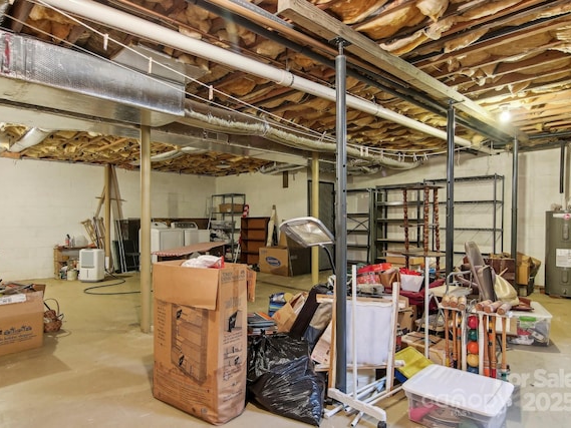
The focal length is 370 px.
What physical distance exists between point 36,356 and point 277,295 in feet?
7.17

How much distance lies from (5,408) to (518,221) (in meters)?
6.81

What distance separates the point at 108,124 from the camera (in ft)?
12.3

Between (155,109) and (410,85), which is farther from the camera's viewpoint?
(410,85)

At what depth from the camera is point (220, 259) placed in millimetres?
2234

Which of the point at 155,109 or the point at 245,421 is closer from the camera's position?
the point at 245,421

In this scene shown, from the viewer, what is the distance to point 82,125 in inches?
144

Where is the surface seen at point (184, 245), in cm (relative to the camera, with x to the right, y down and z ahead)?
(-210, 64, 758)

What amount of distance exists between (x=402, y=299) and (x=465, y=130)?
375 centimetres

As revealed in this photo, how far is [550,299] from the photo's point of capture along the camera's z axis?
529 cm

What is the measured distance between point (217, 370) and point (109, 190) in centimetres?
658

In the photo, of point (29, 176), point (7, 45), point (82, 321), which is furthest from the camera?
point (29, 176)

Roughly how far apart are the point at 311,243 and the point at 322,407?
0.96 metres

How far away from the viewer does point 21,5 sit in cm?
214

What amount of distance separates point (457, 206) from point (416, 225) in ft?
2.42

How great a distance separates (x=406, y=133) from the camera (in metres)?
5.35

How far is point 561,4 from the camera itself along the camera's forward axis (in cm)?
218

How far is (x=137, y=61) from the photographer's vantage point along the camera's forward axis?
2.67 metres

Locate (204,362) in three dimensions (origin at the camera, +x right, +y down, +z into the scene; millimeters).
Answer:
(-460, 839, 2077)

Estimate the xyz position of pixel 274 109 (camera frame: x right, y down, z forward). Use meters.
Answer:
(-0.13, -1.20, 4.24)

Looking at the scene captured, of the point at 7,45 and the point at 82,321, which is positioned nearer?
the point at 7,45

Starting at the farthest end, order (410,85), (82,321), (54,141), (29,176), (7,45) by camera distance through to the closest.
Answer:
(29,176) > (54,141) > (82,321) > (410,85) > (7,45)

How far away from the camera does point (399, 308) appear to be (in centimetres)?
267
